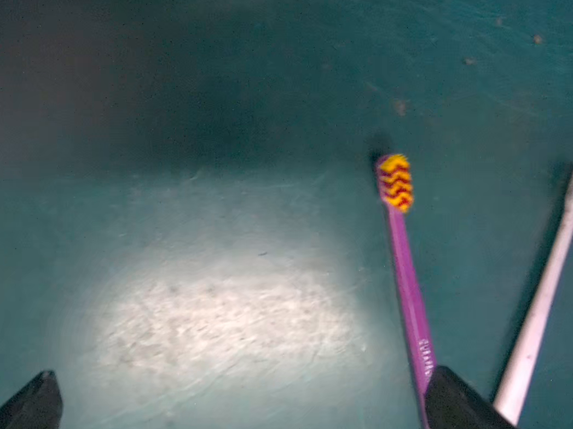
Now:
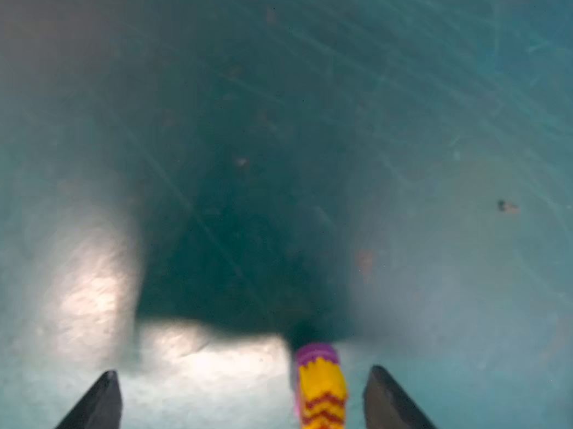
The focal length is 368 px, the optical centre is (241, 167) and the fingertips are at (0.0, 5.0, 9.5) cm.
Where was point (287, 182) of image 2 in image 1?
[350, 72]
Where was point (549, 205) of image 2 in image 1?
[489, 55]
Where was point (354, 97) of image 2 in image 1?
[375, 20]
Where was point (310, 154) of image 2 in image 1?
[359, 55]
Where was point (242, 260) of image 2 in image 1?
[335, 119]
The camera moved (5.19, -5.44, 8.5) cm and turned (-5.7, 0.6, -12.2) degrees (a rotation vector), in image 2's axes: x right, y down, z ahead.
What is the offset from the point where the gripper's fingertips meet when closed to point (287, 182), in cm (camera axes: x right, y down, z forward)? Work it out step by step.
Match in image 1: (350, 72)
Lens distortion: small, but non-square pixels can throw off triangulation
Estimated depth ≈ 9.7 cm
Right of the camera = (x − centre x) × depth / focal length = (287 − 241) × 9.7 / 368 = 1.2 cm
Down from the camera = (y − centre y) × depth / focal length = (182 − 167) × 9.7 / 368 = 0.4 cm
Offset = (right, down, depth) − fingertips = (1.2, 0.4, 9.7) − (0.0, 5.0, 9.5) = (1.2, -4.6, 0.2) cm
Is that point where the fingertips would close? no
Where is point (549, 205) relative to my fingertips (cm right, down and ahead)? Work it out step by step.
Match in image 1: (489, 55)
Lens distortion: small, but non-square pixels can throw off triangulation
Estimated depth ≈ 10.1 cm
Right of the camera ≈ 8.5 cm
Down from the camera ≈ 0.9 cm
Offset = (right, down, depth) − fingertips = (8.5, 0.9, 10.1) − (0.0, 5.0, 9.5) = (8.5, -4.1, 0.6) cm
Is that point where the fingertips would close? no
